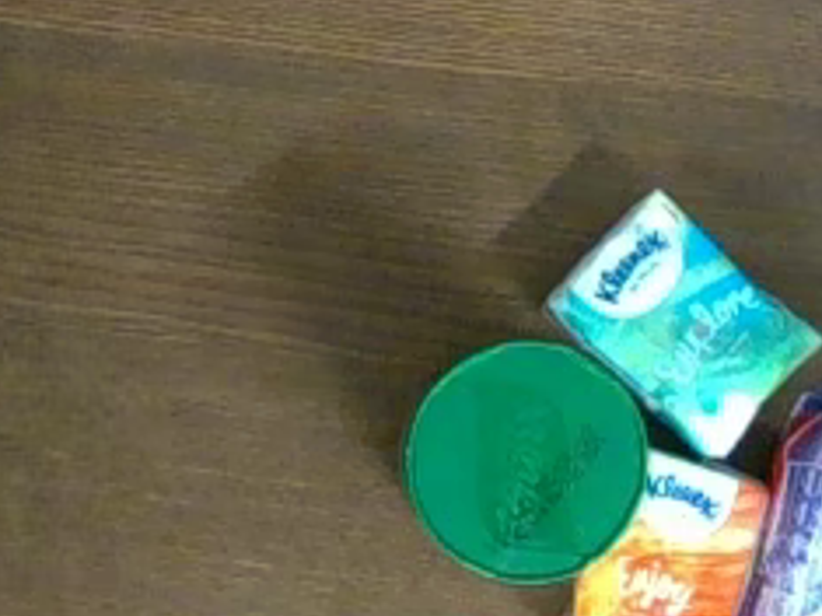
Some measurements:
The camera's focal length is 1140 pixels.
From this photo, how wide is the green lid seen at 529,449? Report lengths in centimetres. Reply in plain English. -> In reality, the green lid seen at 529,449 is 6.5cm wide.
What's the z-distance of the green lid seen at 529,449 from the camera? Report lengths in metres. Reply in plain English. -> The depth of the green lid seen at 529,449 is 0.310m.
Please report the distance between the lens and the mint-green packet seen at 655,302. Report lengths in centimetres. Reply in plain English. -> The camera is separated from the mint-green packet seen at 655,302 by 36.1cm.
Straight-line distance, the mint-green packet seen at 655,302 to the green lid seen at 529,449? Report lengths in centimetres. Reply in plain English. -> The segment joining the mint-green packet seen at 655,302 and the green lid seen at 529,449 has a length of 8.3cm.
